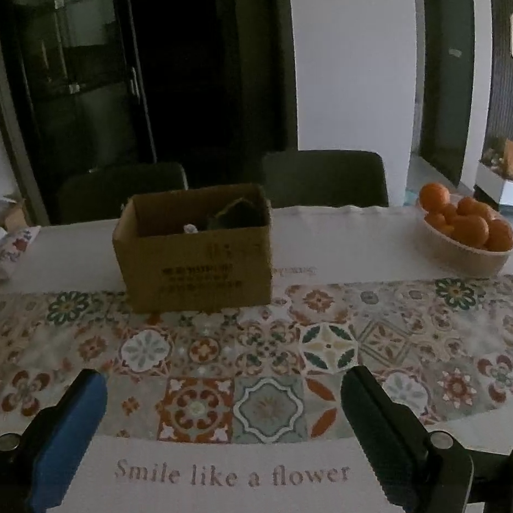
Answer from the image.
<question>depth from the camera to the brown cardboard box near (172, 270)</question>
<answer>The depth of the brown cardboard box near (172, 270) is 51.4 cm.</answer>
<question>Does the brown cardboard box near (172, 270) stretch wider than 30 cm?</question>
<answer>No</answer>
